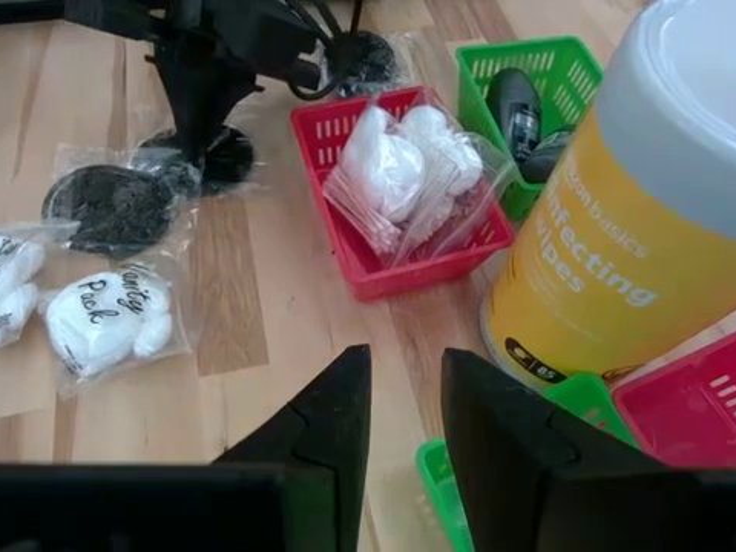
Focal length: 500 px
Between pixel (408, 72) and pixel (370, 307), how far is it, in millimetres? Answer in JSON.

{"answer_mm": 252}

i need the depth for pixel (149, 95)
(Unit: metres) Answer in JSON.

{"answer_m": 0.442}

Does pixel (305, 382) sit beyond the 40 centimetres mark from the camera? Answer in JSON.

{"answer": false}

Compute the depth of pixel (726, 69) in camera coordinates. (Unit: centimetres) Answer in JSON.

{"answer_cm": 16.3}

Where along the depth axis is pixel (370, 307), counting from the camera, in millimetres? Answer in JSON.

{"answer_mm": 351}

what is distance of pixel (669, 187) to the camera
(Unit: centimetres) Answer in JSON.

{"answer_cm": 16.7}

